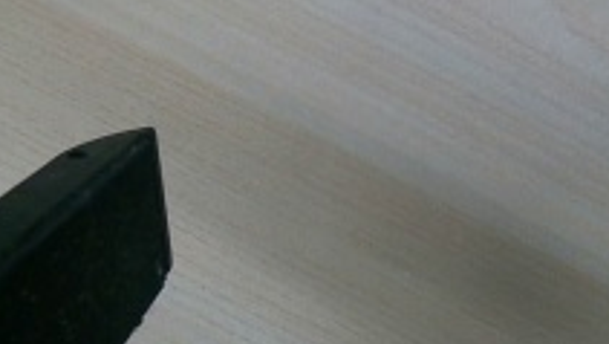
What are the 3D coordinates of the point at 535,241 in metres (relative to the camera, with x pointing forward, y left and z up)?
(0.142, -0.054, -0.017)

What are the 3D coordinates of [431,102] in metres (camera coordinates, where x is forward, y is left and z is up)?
(0.151, -0.031, 0.017)

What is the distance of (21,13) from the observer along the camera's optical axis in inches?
6.88

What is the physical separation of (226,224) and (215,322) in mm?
23

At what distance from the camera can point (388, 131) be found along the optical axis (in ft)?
0.50

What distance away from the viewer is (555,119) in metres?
0.14

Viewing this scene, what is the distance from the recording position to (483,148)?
0.15 metres

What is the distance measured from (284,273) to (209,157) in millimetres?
34

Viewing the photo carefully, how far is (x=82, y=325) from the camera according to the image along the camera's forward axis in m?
0.08

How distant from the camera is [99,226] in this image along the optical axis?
8.0 centimetres

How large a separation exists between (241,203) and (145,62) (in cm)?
4.4

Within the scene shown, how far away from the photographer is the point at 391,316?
147 millimetres

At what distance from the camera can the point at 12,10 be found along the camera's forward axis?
17.5 centimetres

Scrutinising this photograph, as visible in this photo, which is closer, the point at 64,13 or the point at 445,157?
the point at 445,157

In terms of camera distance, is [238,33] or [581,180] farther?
[238,33]

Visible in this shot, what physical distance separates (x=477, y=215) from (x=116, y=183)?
0.296ft

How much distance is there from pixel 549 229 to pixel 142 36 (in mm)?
113

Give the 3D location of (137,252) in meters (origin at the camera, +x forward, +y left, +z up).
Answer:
(0.090, 0.022, -0.010)

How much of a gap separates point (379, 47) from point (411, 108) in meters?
0.02

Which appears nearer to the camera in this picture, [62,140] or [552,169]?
[552,169]

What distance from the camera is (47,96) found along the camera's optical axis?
170 mm
